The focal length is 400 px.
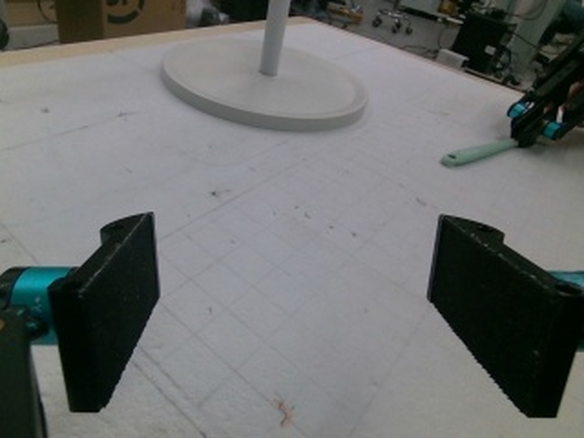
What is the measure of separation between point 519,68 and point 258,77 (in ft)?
10.94

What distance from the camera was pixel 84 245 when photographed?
183mm

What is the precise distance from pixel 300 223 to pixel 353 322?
0.07 m

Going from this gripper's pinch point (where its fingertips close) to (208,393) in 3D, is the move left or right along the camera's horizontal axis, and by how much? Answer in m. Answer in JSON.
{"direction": "left", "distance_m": 0.030}

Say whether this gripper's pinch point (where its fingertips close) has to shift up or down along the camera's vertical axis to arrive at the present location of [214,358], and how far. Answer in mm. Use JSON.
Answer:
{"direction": "down", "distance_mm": 48}

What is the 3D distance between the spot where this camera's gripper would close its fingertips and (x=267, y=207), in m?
0.13

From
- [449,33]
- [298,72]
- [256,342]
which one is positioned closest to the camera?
[256,342]

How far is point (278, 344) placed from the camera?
166mm

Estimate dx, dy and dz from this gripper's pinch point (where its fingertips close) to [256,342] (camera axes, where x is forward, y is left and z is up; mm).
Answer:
(50, 15, -45)

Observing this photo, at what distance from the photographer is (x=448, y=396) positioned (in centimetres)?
16.6

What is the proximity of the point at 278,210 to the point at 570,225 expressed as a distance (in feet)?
0.74

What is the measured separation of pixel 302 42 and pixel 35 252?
0.52 meters

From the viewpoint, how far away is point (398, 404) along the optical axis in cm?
15.7

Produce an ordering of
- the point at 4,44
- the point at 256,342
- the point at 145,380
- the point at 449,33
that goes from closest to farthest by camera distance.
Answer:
the point at 145,380, the point at 256,342, the point at 4,44, the point at 449,33

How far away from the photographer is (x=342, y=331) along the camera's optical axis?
0.588 ft

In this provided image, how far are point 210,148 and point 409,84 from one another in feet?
1.15

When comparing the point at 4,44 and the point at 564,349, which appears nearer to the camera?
the point at 564,349

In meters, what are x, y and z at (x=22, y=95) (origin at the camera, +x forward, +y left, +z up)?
(0.289, 0.211, 0.097)

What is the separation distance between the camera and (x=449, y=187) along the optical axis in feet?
1.05

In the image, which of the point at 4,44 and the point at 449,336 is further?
the point at 4,44

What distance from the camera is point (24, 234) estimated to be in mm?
178

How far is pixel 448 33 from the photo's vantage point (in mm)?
3547

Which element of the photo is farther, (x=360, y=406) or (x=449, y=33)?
(x=449, y=33)

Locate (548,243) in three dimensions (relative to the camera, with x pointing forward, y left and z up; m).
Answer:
(0.283, -0.172, -0.017)

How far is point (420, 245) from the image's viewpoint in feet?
0.81

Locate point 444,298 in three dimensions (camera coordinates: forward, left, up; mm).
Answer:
(102, -38, -20)

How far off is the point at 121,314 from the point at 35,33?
2.54 m
